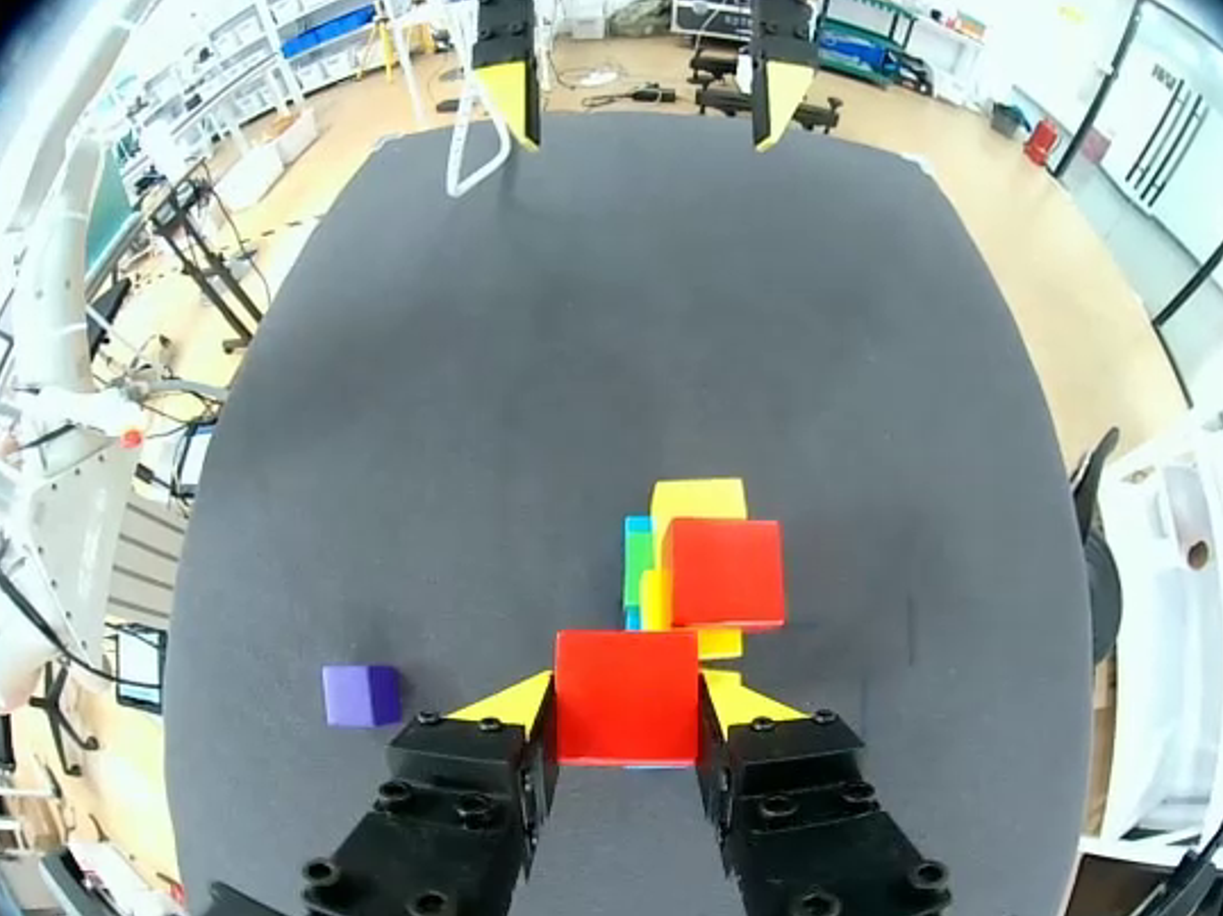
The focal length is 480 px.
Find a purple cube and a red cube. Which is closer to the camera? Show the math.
Purple cube: pixel (360, 692), depth ≈ 18.6 cm
Red cube: pixel (724, 564), depth ≈ 12.5 cm
Depths: 12.5 < 18.6
Closer to the camera: red cube
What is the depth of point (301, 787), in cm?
18.9
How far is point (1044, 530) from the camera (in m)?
0.26
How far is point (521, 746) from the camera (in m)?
0.07
